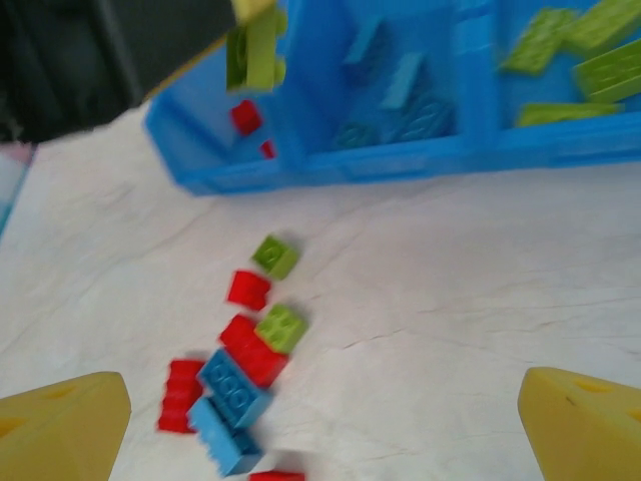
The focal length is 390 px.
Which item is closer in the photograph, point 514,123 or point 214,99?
point 514,123

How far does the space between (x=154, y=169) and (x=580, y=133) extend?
0.495m

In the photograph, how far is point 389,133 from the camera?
1.239 ft

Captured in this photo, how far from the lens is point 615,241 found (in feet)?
0.867

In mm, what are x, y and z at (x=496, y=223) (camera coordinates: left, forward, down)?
(-141, 305, -14)

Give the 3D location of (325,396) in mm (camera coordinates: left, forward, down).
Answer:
(-7, 313, 123)

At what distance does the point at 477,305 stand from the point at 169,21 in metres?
0.265

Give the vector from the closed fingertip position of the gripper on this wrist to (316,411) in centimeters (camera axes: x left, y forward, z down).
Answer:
(0.1, 21.8, 9.9)

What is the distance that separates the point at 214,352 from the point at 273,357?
8.1 cm

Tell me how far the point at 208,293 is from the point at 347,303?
158mm

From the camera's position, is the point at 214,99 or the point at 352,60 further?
the point at 214,99

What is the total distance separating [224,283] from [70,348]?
0.236m

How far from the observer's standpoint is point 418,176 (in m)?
0.330

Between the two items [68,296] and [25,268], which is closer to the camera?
[68,296]

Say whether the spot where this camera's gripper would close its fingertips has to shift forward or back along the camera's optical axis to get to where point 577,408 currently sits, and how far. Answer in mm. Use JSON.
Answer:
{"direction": "back", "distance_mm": 19}

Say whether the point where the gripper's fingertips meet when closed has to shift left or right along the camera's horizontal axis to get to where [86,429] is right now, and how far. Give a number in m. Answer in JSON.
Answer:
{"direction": "left", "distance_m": 0.048}

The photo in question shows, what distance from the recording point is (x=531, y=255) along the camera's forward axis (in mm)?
285

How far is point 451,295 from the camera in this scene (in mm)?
300

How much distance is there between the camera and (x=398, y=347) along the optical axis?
0.992 feet

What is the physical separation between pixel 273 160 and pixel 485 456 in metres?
0.280

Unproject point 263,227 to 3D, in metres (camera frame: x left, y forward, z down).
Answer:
(0.054, 0.412, -0.015)

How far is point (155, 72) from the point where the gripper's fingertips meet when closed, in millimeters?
91

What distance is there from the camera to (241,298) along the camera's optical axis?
351mm

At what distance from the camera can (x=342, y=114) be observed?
0.405 meters

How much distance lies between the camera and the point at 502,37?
366 millimetres

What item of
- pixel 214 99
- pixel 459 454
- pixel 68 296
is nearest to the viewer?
pixel 459 454

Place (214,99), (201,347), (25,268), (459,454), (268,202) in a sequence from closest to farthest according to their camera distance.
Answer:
(459,454), (201,347), (268,202), (214,99), (25,268)
